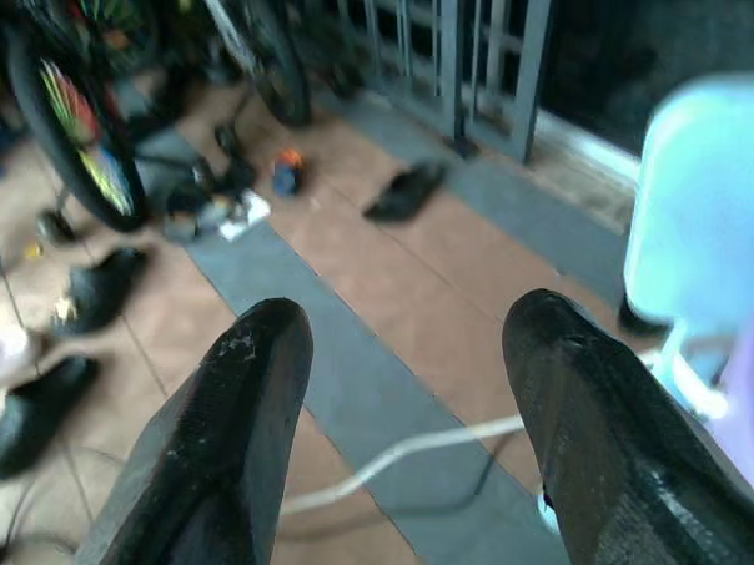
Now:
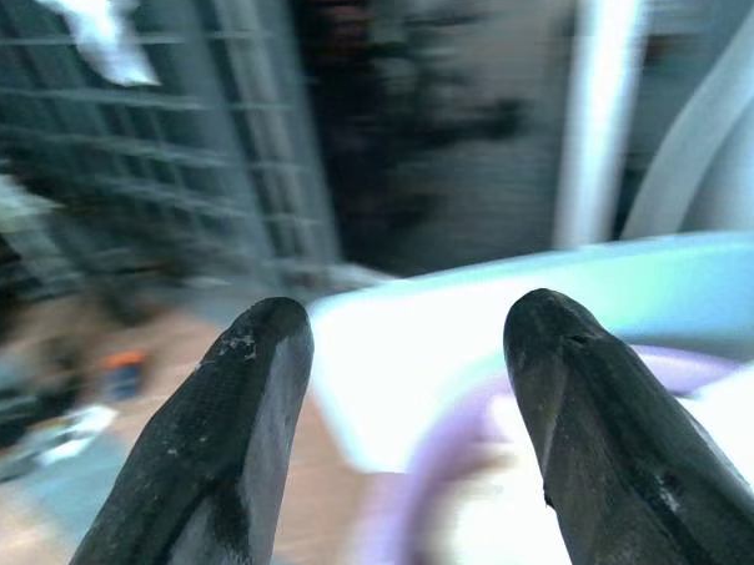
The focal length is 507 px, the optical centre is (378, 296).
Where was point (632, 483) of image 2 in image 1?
on the gripper
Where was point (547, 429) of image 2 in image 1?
on the gripper
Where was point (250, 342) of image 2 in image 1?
on the gripper
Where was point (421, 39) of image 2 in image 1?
out of view
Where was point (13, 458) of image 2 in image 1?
[183, 227]
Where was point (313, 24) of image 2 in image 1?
out of view
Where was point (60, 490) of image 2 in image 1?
[220, 265]
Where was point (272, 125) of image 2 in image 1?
out of view
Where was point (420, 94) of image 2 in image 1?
out of view
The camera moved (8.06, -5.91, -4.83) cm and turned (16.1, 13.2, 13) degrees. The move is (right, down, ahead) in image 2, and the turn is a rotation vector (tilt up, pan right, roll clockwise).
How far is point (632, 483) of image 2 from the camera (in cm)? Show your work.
Match in image 1: it moves with the camera, so can't triangulate
Depth ≈ 5.8 cm
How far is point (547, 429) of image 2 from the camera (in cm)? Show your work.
Match in image 1: it moves with the camera, so can't triangulate
Depth ≈ 8.2 cm
